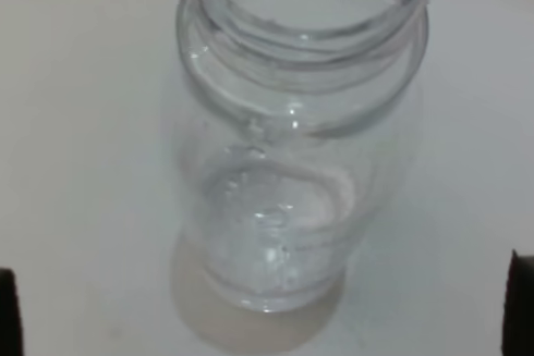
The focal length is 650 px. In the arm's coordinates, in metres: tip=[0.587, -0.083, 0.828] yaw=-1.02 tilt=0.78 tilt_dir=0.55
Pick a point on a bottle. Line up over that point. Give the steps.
Bottle: pixel (254, 154)
Spot straight below the gripper: (252, 350)
Gap right in the image ≈ 0.002 m
Gap up in the image ≈ 0.076 m
Image right, in the arm's axes = (cos(yaw), sin(yaw)) = (cos(-1.02), sin(-1.02)) = (0.523, -0.852)
Image up, in the arm's axes = (-sin(yaw), cos(yaw)) = (0.852, 0.523)
Move = gap right * image right + gap up * image up = 0.002 * (0.523, -0.852) + 0.076 * (0.852, 0.523) = (0.066, 0.038) m
Goal = tip + move = (0.587, -0.083) + (0.066, 0.038) = (0.653, -0.045) m
Distance to move = sqrt(0.066^2 + 0.038^2) = 0.076 m
Lined up before the move (within 0.02 m)? 0.076 >= 0.02, so no
